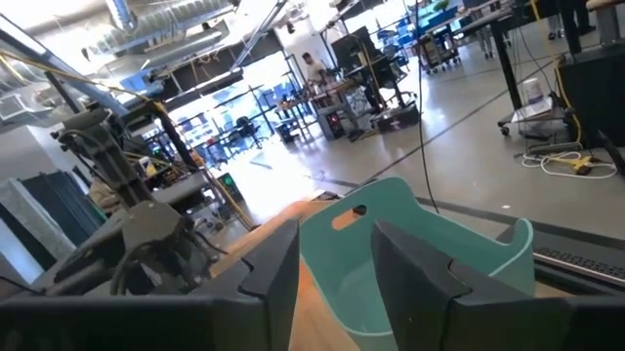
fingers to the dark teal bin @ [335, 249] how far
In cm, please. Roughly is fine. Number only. 39
